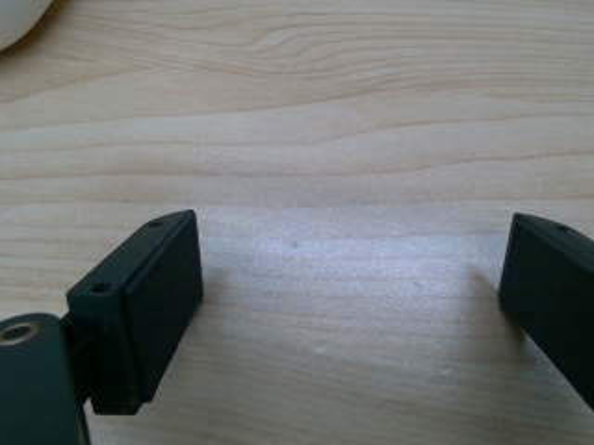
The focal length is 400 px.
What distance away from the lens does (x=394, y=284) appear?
0.337 feet

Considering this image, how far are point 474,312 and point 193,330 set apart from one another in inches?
2.73

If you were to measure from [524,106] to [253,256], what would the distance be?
0.101m

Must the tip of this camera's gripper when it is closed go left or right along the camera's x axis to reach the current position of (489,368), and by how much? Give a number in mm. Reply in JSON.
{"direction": "right", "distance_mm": 30}

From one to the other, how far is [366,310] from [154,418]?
54 millimetres

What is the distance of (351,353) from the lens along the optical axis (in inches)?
3.75

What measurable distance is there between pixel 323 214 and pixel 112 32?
10.8cm

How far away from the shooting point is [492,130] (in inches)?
4.92

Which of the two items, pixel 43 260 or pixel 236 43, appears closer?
pixel 43 260

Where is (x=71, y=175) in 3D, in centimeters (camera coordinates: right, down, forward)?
(-6.6, -1.4, 12.2)

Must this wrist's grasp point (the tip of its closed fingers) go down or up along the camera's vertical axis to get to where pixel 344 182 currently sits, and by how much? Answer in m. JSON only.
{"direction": "up", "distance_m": 0.018}

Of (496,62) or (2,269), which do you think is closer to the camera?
(2,269)

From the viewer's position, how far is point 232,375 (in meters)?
0.094

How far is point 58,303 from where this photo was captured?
4.10 inches

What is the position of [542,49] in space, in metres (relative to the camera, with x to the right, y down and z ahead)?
(0.090, -0.063, 0.141)

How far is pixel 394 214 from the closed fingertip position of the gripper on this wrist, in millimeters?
15

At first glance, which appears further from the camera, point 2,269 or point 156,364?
point 2,269

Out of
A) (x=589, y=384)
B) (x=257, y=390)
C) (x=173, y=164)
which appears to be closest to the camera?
(x=589, y=384)

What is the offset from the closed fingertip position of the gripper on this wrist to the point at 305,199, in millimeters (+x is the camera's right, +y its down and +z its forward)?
(-12, -13, 4)

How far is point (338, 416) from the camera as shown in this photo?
3.50 inches

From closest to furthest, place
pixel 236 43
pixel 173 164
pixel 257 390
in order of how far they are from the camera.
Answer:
pixel 257 390 < pixel 173 164 < pixel 236 43

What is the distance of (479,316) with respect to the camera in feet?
0.322

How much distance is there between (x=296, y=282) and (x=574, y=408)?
7.0cm

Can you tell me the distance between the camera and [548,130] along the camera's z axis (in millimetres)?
124

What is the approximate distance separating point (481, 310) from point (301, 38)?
0.111 metres

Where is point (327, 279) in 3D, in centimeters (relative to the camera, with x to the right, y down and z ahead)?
(0.8, 1.5, 10.4)

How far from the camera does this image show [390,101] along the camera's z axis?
0.132m
